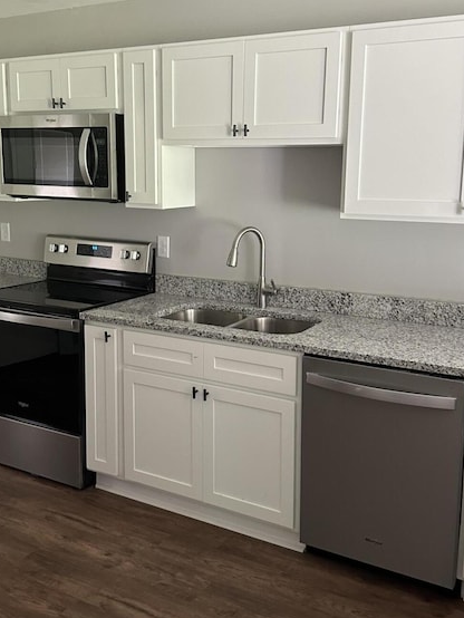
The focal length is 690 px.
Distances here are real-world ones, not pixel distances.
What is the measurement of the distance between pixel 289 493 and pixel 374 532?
0.36 meters

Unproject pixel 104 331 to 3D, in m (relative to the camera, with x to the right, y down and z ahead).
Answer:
(-0.58, 0.10, 3.15)

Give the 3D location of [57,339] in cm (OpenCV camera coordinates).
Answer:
(-83, 14, 328)

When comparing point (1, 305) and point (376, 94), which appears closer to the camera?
point (376, 94)

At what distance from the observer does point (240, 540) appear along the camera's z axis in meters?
2.97

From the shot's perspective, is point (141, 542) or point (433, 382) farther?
point (141, 542)

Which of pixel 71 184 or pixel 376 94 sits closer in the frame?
pixel 376 94

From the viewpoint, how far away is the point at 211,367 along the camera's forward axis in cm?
289

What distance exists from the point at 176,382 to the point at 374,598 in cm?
114

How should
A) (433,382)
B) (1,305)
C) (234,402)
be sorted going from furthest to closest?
(1,305) → (234,402) → (433,382)

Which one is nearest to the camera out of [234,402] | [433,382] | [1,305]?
[433,382]

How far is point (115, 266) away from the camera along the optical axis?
12.2 ft

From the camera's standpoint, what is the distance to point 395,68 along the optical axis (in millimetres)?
2582

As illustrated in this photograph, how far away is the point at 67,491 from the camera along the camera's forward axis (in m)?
3.38

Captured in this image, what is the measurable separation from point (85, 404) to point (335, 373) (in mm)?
1307

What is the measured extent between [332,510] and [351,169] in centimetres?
134

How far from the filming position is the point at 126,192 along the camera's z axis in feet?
11.0

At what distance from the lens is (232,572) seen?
8.99 ft

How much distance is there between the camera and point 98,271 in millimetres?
3783

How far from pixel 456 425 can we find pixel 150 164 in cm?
181

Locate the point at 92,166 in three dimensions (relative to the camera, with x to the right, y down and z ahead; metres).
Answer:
(-0.69, -0.70, 3.35)

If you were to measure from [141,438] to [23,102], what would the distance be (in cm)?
187

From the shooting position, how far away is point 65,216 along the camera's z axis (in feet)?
13.0
